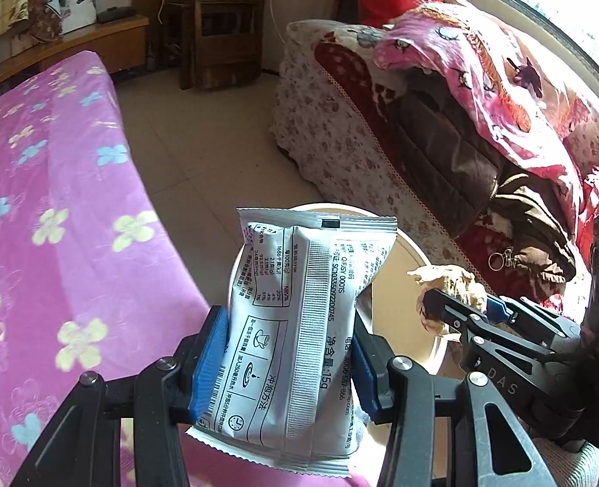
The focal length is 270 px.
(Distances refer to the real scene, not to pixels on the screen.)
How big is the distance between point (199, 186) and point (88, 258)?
0.680 meters

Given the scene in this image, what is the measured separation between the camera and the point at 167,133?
2.911 feet

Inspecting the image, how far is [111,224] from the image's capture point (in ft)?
0.548

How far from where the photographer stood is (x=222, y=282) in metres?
0.636

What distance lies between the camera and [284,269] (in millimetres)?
118

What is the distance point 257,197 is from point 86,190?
64.0cm

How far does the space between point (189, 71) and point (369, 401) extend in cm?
140.0

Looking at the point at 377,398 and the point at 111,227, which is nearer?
the point at 377,398

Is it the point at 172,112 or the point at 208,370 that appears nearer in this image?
the point at 208,370

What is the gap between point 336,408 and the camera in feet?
0.293

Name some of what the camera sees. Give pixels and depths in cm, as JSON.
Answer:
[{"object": "brown jacket", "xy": [479, 170], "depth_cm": 40.5}, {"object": "pink blanket", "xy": [479, 74], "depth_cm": 36.7}, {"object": "paper wad", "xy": [452, 282], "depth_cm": 17.0}, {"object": "floral cover", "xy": [325, 126], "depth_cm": 67.6}]

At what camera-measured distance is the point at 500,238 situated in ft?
1.332

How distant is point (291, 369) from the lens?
9.6 cm

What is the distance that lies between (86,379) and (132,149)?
998 mm

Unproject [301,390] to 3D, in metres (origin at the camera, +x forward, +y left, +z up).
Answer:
(0.092, -0.002, -0.055)

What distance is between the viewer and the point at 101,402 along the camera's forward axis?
0.174ft

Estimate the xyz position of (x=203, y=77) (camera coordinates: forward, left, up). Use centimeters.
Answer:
(102.9, 43.4, 77.8)

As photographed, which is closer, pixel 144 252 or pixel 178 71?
pixel 144 252
